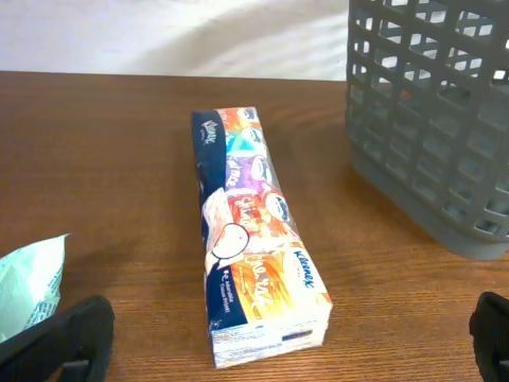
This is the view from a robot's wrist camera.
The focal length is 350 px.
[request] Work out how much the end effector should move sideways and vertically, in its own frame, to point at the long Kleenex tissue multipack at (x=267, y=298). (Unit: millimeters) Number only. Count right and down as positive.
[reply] -22, 76
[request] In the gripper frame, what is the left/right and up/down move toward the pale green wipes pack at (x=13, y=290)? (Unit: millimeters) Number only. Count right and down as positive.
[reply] -182, 77
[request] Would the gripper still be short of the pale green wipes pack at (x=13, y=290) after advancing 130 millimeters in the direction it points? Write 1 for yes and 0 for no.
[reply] 0
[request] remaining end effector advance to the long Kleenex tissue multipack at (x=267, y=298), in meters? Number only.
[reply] 0.087
